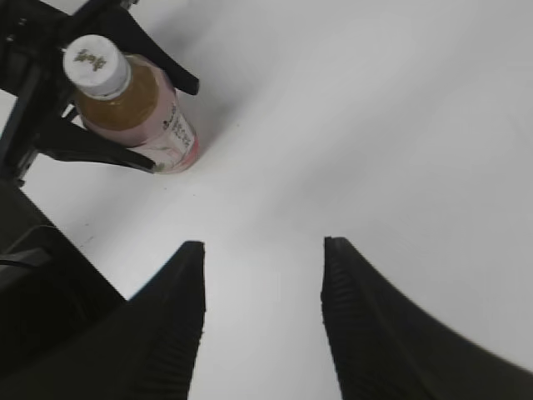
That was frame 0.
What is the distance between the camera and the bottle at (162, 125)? Depth: 10.7in.
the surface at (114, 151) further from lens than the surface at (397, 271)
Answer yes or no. No.
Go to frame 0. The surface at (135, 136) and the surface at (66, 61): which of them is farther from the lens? Looks like the surface at (135, 136).
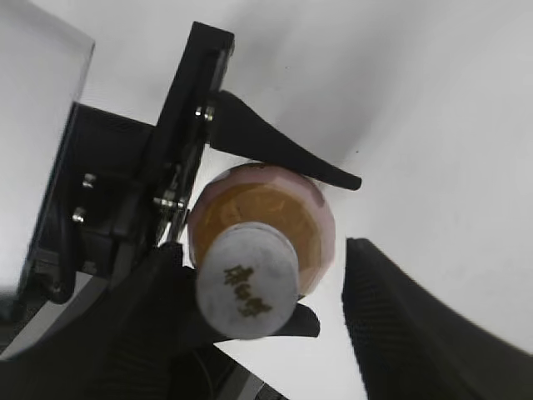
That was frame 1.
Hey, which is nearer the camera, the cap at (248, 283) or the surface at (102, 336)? The surface at (102, 336) is closer.
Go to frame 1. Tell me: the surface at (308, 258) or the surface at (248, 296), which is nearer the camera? The surface at (248, 296), it seems.
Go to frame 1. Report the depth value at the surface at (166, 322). Depth: 4.0in.
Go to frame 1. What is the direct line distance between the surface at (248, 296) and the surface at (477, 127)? My estimate is 10.5in.
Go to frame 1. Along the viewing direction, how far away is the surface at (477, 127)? Depth: 12.1in.
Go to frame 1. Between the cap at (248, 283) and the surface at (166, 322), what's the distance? That's roughly 0.9in.
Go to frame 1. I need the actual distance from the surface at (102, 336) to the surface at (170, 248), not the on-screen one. Close to 1.5in.
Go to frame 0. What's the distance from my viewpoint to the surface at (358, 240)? About 16.7in.
